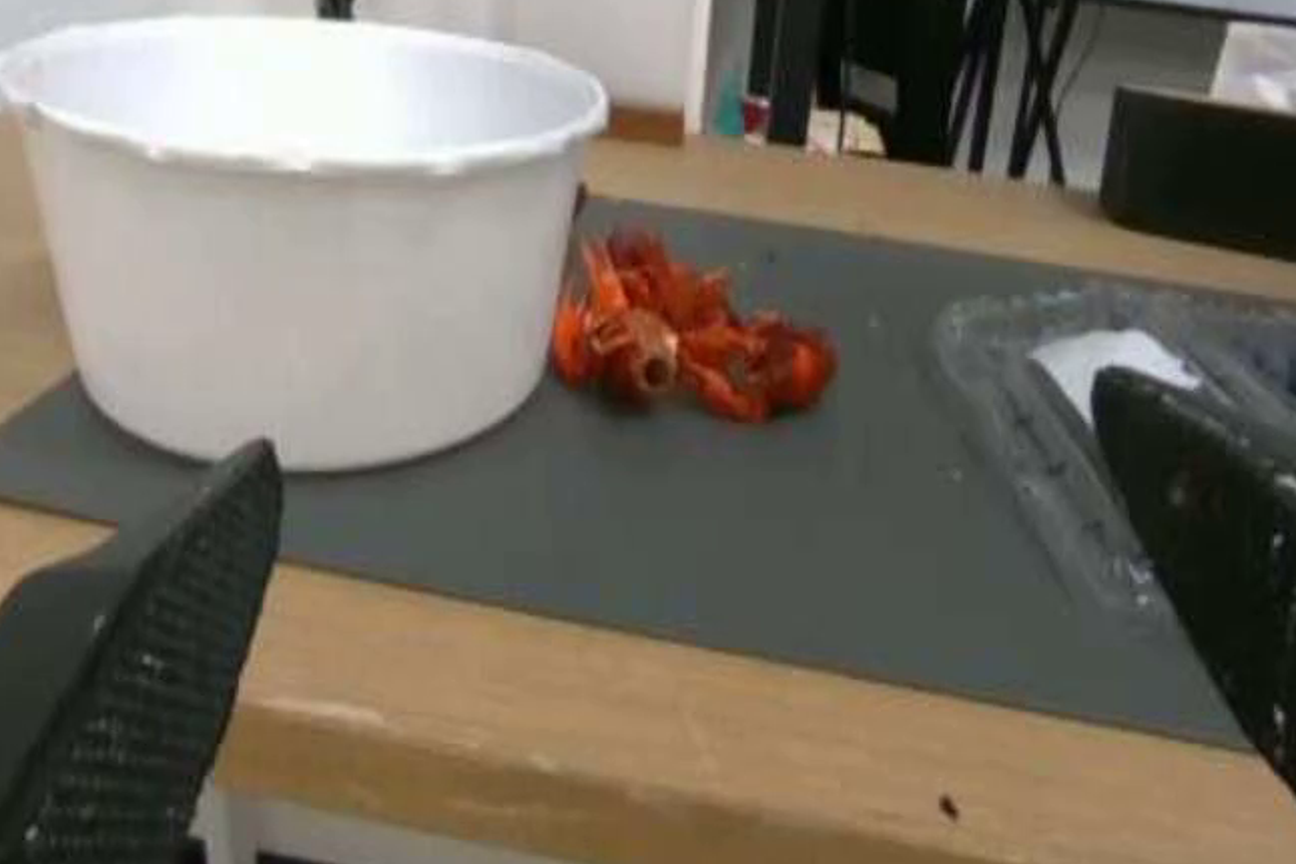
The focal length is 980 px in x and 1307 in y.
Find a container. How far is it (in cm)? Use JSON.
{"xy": [309, 219], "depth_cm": 29.1}
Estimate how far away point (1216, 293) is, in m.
0.61
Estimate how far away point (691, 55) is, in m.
0.79
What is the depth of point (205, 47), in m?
0.45
